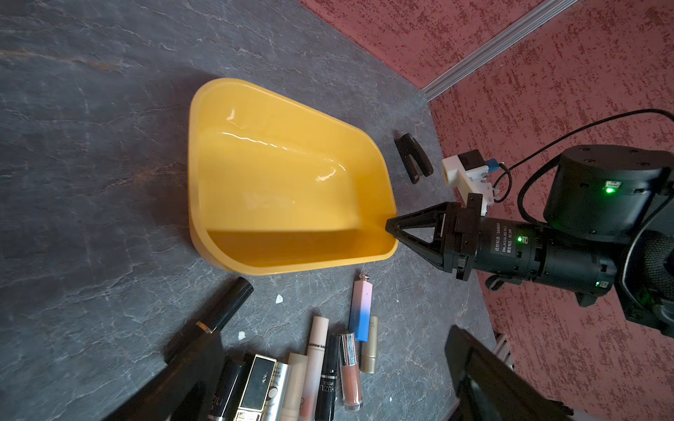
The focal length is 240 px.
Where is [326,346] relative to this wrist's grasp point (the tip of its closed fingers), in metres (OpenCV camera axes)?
(-0.009, 0.097, 0.176)

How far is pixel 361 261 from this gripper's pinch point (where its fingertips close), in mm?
171

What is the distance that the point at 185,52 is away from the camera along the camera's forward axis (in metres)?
0.266

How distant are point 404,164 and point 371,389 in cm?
40.9

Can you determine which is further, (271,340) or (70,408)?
(271,340)

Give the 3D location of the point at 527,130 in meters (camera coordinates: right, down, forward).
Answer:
(0.516, -0.197, 0.631)

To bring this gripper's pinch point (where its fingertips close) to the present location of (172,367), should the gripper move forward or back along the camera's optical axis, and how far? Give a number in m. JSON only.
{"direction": "back", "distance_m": 0.022}

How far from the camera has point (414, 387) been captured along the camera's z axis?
1.207 ft

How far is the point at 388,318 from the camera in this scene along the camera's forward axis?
1.217 ft

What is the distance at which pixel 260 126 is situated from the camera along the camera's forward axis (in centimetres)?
27.4

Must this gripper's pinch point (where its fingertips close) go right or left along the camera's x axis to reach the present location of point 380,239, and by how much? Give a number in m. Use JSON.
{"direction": "right", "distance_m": 0.064}

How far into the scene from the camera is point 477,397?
3.15 inches

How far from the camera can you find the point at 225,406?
0.616 ft

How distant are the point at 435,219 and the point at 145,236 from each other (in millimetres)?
294

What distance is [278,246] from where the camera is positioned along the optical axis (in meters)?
0.271

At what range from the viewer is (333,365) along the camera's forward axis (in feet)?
0.867

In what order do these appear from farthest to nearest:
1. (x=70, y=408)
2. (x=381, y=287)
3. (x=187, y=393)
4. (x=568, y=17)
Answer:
(x=568, y=17)
(x=381, y=287)
(x=70, y=408)
(x=187, y=393)

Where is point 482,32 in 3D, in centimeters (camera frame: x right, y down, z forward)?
(40.3, -45.0, 64.3)

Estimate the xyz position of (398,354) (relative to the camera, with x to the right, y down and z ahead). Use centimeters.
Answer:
(9.9, 21.0, 36.4)

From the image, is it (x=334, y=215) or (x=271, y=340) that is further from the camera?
(x=334, y=215)

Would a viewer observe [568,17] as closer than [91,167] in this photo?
No

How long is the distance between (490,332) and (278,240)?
2.058 ft

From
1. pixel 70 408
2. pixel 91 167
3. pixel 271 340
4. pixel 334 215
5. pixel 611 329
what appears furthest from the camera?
pixel 611 329

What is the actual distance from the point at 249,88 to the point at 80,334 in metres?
0.222

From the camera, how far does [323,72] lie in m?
0.433

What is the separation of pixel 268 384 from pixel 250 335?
4.4 cm

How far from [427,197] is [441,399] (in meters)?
0.377
